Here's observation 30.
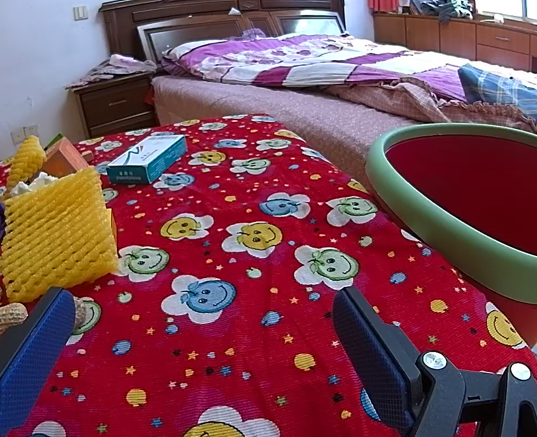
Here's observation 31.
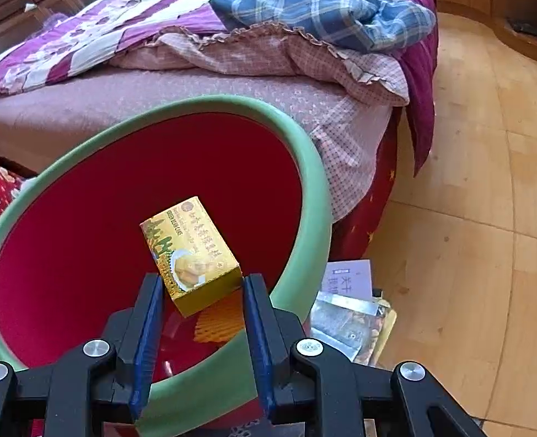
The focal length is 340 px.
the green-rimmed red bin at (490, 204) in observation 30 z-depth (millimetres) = 340
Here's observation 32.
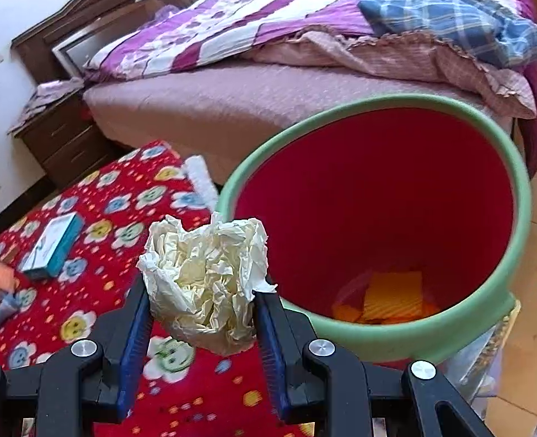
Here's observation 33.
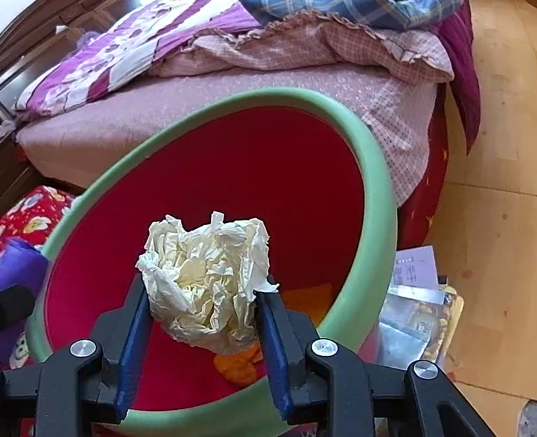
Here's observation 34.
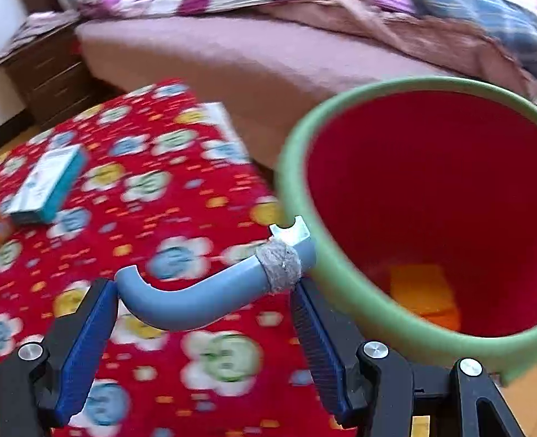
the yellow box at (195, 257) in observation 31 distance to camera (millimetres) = 120
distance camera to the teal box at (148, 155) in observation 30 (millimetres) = 318
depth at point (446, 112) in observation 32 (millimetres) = 266
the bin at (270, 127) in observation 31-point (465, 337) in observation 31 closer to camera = bin at (270, 127) in observation 31
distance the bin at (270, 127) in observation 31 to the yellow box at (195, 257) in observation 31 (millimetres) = 126
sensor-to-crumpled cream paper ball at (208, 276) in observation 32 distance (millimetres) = 102
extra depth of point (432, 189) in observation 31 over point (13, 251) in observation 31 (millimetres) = 704
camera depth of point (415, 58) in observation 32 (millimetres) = 509
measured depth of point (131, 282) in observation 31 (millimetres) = 329
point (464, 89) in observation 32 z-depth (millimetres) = 478
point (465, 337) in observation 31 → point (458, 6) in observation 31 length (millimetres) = 2311
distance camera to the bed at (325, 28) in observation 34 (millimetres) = 697
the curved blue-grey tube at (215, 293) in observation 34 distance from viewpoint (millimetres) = 105
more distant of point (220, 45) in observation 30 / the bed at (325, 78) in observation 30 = point (220, 45) in observation 30
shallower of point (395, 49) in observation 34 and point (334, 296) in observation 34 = point (334, 296) in observation 34
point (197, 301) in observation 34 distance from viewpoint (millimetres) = 103
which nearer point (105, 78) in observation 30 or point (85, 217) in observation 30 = point (85, 217) in observation 30
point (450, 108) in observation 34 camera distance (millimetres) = 269
